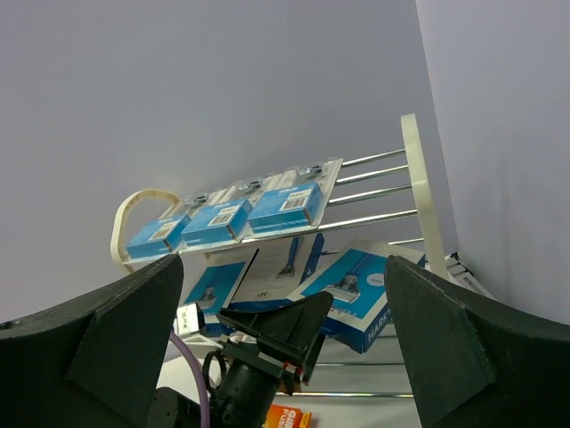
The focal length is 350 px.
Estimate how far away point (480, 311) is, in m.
0.08
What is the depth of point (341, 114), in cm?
64.7
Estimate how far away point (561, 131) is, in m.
0.40
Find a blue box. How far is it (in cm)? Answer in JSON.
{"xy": [291, 207], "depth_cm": 42.0}
